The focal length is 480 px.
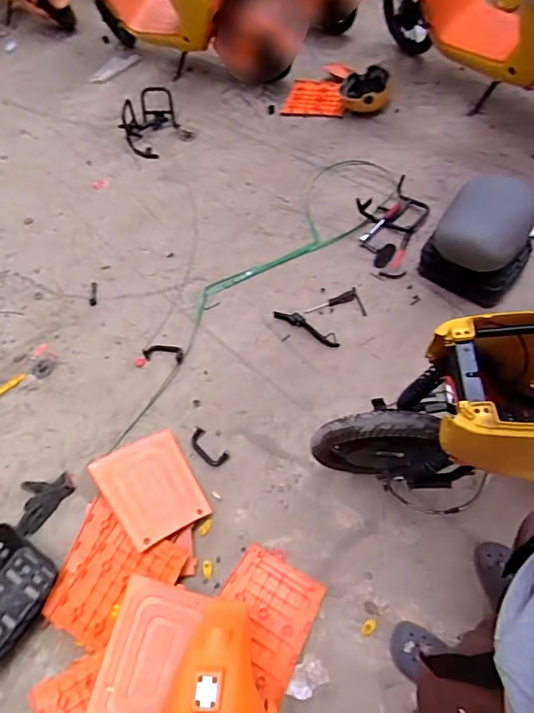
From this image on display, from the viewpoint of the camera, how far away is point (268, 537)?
1.369 meters

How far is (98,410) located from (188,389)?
31.7cm

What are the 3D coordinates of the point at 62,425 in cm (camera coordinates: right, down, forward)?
(-69.4, 23.4, 162.4)

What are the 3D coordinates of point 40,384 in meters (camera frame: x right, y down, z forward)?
(-0.821, 0.101, 1.733)

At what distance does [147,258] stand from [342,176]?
100.7 centimetres

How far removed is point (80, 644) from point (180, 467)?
51.7cm

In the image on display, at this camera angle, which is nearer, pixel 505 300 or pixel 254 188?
pixel 505 300

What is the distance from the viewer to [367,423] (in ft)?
3.681

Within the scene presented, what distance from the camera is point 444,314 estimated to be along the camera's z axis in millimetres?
1720

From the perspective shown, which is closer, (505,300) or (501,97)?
(505,300)

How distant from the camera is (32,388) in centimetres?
172.8

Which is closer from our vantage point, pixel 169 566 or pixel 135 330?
pixel 169 566

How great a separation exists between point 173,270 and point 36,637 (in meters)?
1.349

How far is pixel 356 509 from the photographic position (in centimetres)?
139.8

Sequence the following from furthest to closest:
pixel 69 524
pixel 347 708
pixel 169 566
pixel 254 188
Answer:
pixel 254 188 → pixel 69 524 → pixel 169 566 → pixel 347 708

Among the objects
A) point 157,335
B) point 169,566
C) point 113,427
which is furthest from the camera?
point 157,335

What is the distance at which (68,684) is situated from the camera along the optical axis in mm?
1146

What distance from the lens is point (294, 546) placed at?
134.8 centimetres

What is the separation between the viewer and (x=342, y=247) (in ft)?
6.456

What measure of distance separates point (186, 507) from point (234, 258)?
1055 millimetres

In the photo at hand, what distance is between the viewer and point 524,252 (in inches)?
64.73

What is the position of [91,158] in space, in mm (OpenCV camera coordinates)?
(-931, -1050, 2542)

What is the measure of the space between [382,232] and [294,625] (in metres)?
1.485
